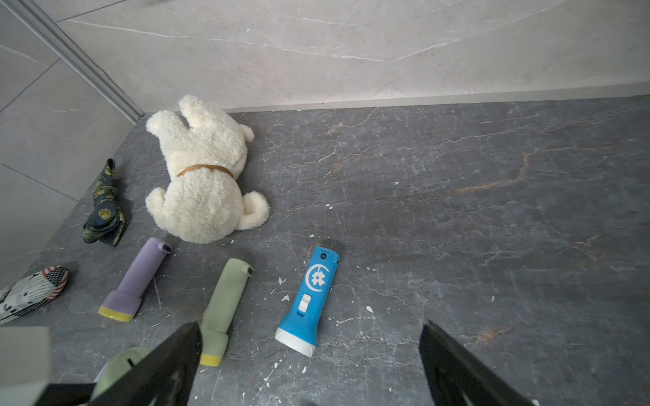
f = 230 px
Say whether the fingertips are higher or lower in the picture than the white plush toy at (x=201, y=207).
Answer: lower
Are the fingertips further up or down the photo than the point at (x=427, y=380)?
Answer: up
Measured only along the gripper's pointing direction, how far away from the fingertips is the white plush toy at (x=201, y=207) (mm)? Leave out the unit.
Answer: 218
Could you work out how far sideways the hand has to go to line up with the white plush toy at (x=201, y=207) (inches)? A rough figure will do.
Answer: left 6
